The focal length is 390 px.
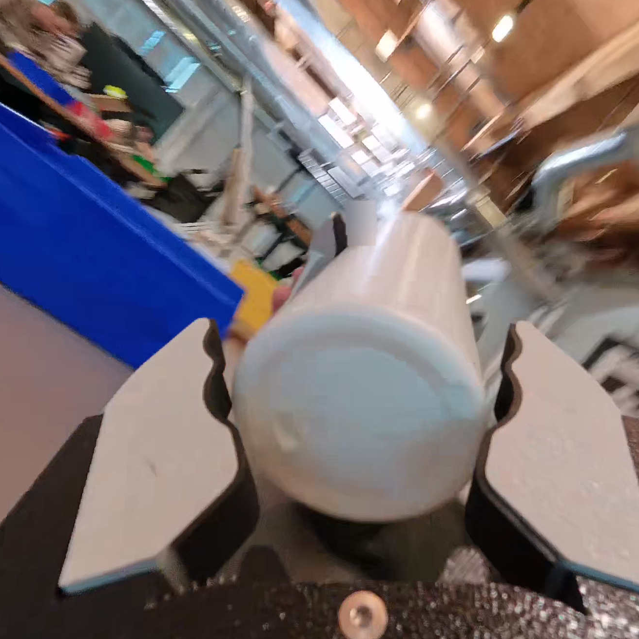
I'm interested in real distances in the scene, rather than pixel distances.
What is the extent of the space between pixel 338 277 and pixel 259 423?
0.157ft

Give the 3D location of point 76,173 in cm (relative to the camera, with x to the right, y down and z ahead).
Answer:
(-28.0, -16.9, 52.2)

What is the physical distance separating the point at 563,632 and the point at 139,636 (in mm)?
51

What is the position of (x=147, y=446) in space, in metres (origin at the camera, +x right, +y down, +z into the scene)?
(-0.033, 0.025, 0.080)

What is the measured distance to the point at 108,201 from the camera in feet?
1.740

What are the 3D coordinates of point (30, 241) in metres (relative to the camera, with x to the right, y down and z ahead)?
(-0.220, -0.058, 0.343)

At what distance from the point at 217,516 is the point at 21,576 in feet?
0.088

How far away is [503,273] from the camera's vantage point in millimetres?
4273

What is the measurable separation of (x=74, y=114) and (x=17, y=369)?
147.63 inches

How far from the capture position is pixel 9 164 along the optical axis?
13.00 inches

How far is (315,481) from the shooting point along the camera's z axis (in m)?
0.107

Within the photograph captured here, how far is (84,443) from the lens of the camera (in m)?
0.082

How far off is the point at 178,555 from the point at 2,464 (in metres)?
0.190

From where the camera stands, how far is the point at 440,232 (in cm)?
19.0

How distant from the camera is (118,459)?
7.8cm

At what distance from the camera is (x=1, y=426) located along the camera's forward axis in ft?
0.724

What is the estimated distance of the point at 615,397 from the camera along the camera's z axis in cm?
69.1
